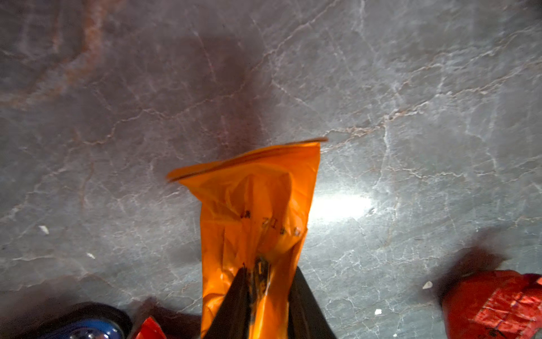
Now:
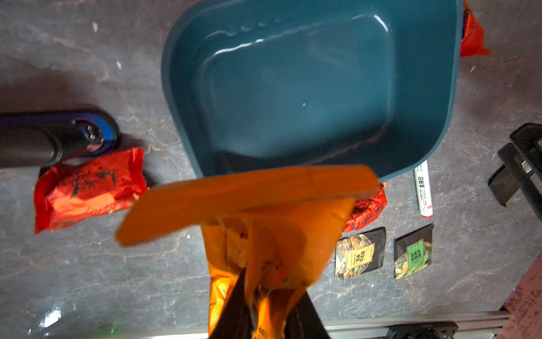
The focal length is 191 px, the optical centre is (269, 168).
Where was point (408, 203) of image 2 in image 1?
out of view
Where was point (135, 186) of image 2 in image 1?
out of view
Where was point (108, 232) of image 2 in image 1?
out of view
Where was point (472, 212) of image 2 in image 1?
out of view
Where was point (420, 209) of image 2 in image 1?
out of view
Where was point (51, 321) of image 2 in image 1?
out of view
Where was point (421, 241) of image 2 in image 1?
out of view
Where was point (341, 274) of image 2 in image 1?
out of view
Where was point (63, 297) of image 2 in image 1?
out of view
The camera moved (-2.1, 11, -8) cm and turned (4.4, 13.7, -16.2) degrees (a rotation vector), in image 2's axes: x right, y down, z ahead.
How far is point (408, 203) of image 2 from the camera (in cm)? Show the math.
Match in image 1: out of view, so can't triangulate
Estimated depth ~ 30.3 cm
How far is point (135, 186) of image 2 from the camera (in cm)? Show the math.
Match in image 1: out of view, so can't triangulate
Estimated depth ~ 18.3 cm
